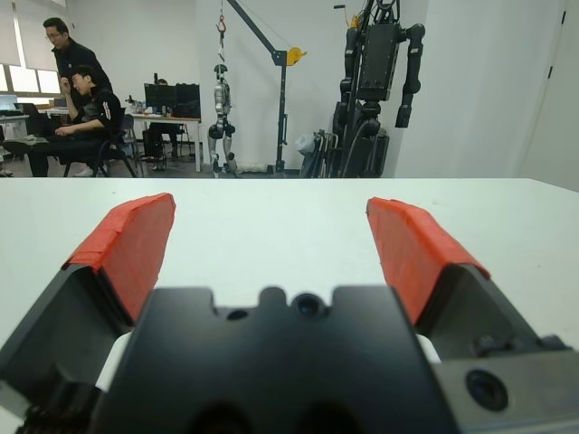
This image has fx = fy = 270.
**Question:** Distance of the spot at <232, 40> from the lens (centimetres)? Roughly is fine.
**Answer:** Around 296 cm.

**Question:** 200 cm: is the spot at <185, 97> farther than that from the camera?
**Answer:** Yep.

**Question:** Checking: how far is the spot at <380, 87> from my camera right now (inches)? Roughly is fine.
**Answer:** Around 65 in.

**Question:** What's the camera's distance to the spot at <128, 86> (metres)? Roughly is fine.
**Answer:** Around 3.84 m.

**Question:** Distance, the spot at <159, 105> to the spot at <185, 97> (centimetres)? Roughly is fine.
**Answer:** Around 36 cm.

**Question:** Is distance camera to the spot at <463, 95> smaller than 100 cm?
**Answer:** Nope.

